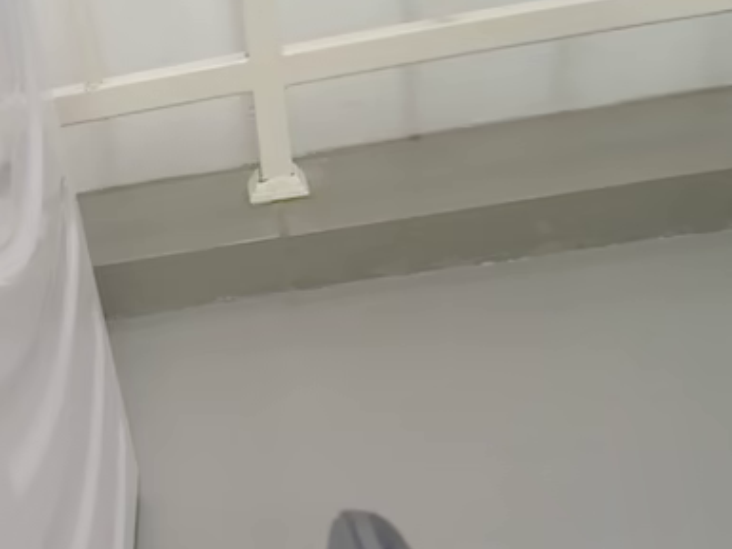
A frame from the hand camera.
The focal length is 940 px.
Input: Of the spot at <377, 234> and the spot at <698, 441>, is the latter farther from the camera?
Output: no
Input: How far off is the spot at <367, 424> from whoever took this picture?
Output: roughly 894 mm
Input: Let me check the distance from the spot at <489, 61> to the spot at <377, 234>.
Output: roughly 343 mm
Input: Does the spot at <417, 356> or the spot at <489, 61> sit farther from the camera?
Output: the spot at <489, 61>
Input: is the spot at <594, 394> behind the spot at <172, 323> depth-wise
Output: no
